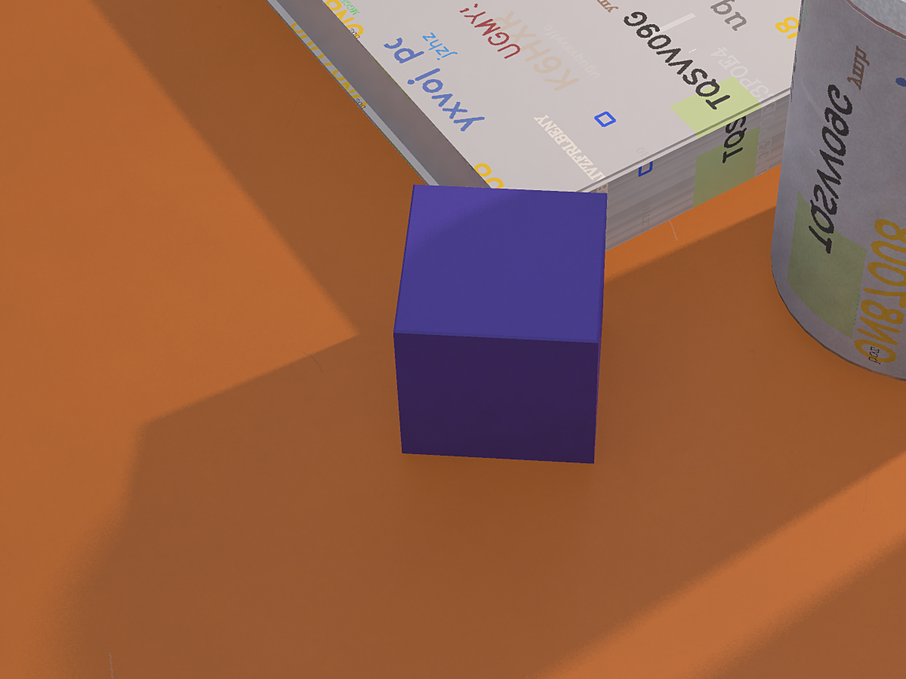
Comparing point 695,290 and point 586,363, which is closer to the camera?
point 586,363

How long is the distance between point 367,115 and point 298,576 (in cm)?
14.3

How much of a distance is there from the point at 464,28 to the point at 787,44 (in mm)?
81

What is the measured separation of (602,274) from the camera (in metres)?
0.495

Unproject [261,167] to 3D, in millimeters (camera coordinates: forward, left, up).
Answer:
(573, 49, 44)

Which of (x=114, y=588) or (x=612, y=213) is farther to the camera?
(x=612, y=213)

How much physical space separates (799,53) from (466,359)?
0.097 metres

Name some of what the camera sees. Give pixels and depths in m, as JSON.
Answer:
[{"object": "block", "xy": [500, 323], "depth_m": 0.481}]

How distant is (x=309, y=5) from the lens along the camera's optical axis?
591 millimetres

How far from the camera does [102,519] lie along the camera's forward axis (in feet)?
1.654

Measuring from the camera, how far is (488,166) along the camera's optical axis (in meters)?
0.536

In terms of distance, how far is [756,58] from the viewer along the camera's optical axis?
1.828ft

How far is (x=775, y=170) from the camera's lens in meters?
0.568

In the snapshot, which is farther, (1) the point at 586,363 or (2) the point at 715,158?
(2) the point at 715,158

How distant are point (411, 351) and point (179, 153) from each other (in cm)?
12.2

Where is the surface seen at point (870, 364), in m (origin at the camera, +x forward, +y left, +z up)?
(0.518, -0.096, -0.006)

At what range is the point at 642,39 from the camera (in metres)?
0.563

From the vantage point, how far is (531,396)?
0.493 m
